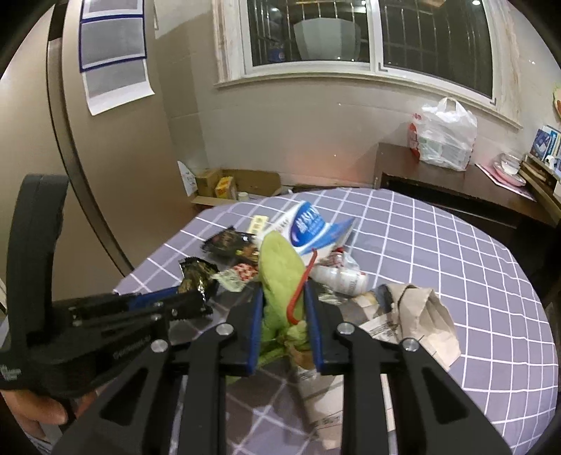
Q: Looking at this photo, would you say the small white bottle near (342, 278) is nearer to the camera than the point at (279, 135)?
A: yep
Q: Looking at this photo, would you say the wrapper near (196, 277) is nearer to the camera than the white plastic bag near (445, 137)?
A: yep
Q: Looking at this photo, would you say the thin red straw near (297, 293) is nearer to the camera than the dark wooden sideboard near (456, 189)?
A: yep
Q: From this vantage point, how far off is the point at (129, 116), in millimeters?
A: I'd estimate 541 millimeters.
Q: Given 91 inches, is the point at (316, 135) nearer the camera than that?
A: yep
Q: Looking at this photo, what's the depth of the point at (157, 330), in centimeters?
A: Maybe 9.2 centimeters.
